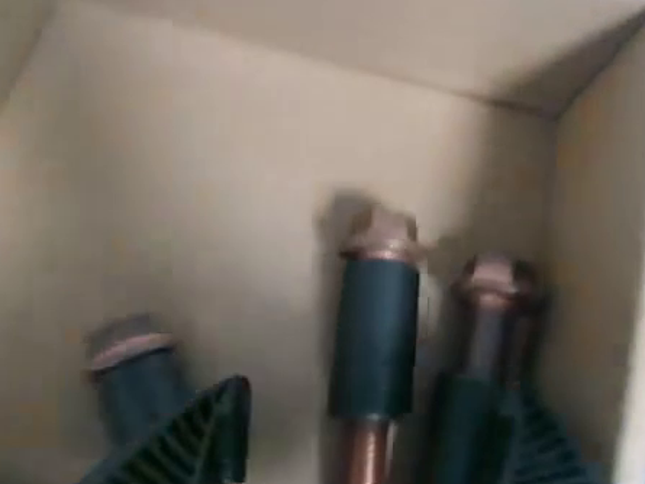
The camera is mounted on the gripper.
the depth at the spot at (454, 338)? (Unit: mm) 149 mm.
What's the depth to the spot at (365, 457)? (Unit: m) 0.131 m.
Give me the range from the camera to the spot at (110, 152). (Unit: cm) 16.2 cm.
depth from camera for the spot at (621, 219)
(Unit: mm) 122 mm.
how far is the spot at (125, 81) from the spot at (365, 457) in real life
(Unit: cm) 10.9 cm.
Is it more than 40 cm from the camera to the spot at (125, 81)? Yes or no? No.
